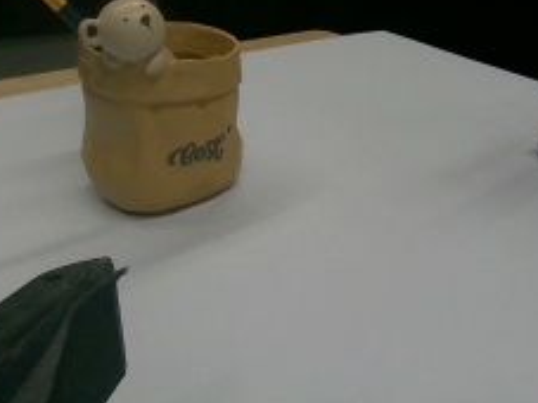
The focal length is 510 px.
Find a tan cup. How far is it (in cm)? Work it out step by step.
Location: (162, 138)
Edge pixels: (86, 117), (235, 117)
Size in pixels = 235 - 86 = 149 px
Real size ≈ 7.2 cm
Distance from the camera = focal length · real size / size in pixels = 510 · 7.2 / 149 = 24.6 cm
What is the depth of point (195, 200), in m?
0.273
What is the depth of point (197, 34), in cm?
27.8
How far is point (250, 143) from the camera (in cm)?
34.6
